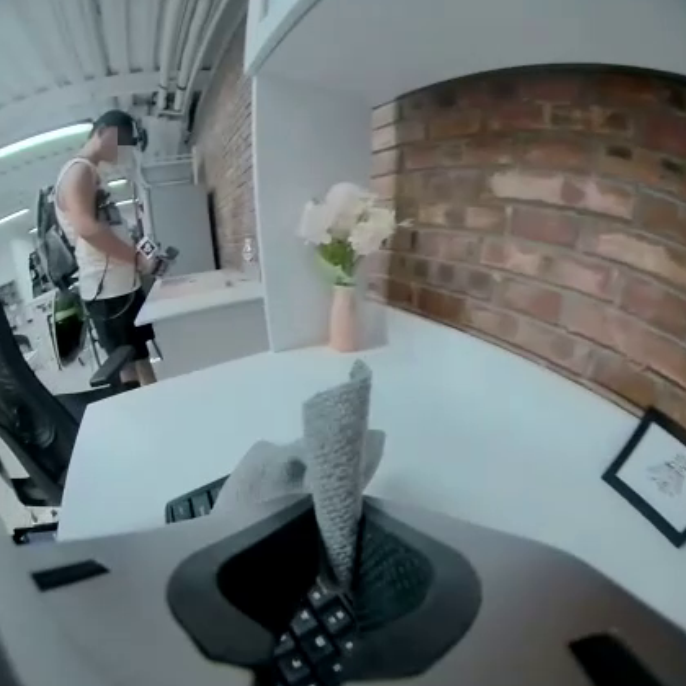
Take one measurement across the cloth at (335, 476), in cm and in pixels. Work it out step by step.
Physical size ≈ 1.9 cm
Endpoints: (307, 475), (363, 478)
Size in the image = √((363 − 307)² + (478 − 475)²) = 56 px
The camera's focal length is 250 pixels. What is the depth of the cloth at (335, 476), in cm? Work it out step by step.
Distance = focal length × physical size / size in the image = 250 × 1.9 / 56 = 8.5 cm
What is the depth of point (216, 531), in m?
0.067
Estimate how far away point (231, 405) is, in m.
0.341
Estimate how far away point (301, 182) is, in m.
0.363
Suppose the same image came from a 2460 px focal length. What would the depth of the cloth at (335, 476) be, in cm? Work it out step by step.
Distance = focal length × physical size / size in the image = 2460 × 1.9 / 56 = 83.5 cm
